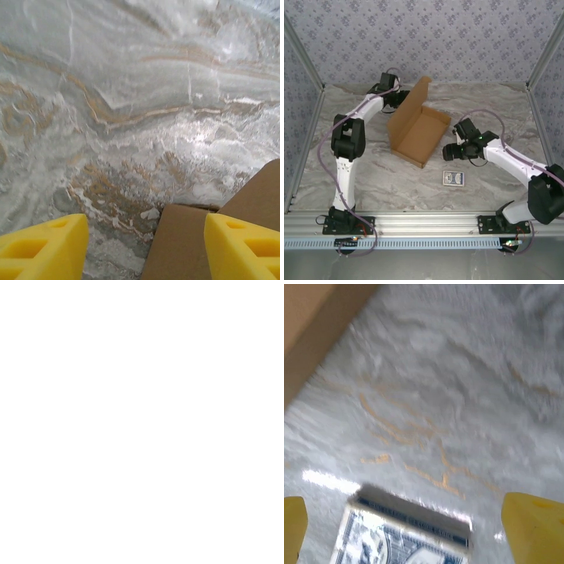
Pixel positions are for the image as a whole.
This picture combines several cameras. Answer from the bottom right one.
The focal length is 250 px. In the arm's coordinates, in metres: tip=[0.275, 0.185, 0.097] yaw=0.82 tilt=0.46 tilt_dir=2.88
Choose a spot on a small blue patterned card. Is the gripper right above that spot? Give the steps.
Small blue patterned card: pixel (406, 536)
Going straight down, the gripper lands at: (429, 458)
Gap right in the picture ≈ -0.014 m
Gap up in the picture ≈ -0.050 m
Picture right, in the arm's axes = (cos(yaw), sin(yaw)) = (cos(0.82), sin(0.82)) = (0.682, 0.731)
Picture up, in the arm's axes = (-sin(yaw), cos(yaw)) = (-0.731, 0.682)
Move = gap right * picture right + gap up * picture up = -0.014 * (0.682, 0.731) + (-0.050) * (-0.731, 0.682) = (0.027, -0.044) m
Goal = tip + move = (0.275, 0.185) + (0.027, -0.044) = (0.302, 0.141) m
Distance to move = sqrt(0.027^2 + (-0.044)^2) = 0.052 m
Lined up (within 0.02 m)? 0.052 >= 0.02, so no
